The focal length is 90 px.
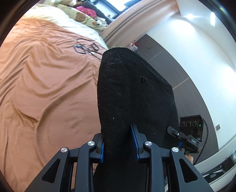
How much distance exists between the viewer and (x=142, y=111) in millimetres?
153

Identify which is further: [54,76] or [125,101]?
[54,76]

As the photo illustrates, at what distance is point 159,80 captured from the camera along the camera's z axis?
7.97 inches

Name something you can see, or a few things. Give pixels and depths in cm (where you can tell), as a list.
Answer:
- walls (191, 44)
- white sheet (70, 22)
- floor (181, 77): 110.9 cm
- orange bedspread (44, 82): 24.3 cm

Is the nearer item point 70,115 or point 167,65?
point 70,115

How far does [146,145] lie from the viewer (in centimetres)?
7.6

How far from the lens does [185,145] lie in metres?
0.156

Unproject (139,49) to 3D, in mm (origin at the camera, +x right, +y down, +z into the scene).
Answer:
(428, -1017, 1529)

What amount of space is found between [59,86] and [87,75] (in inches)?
8.09

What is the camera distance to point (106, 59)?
12.2cm

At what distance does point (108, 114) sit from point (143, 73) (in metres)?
0.119

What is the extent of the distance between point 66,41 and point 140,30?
1487 mm

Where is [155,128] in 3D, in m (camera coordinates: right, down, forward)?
(0.074, 0.052, 0.164)

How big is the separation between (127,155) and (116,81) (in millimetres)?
103

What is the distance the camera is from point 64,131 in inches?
7.98

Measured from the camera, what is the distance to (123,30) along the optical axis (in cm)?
121.5

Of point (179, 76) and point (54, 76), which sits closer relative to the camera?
point (54, 76)

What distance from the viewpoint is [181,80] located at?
1.108m
